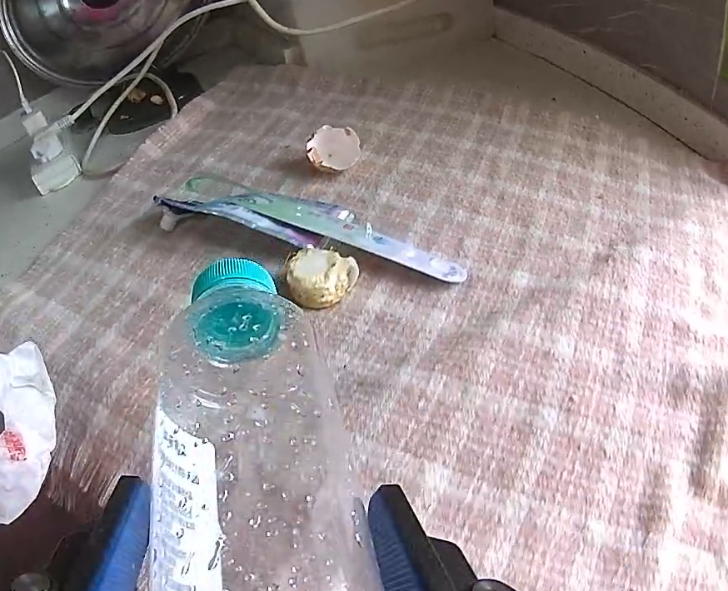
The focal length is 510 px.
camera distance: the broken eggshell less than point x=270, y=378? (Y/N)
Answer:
N
